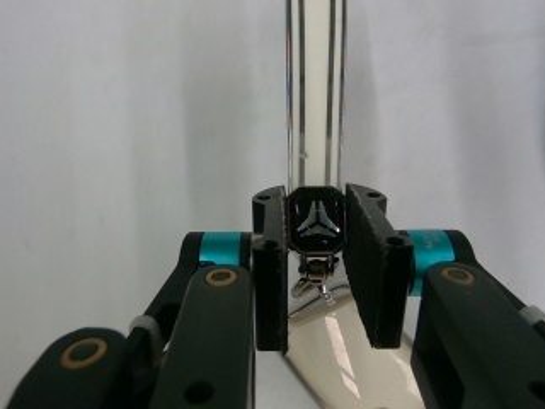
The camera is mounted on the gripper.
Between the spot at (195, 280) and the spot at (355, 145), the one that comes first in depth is the spot at (195, 280).
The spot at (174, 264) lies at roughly 154 millimetres from the camera.
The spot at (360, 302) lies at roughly 93 millimetres from the camera.
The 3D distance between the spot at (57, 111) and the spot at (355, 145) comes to 131 millimetres.
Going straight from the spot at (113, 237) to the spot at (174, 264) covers 29 millimetres.
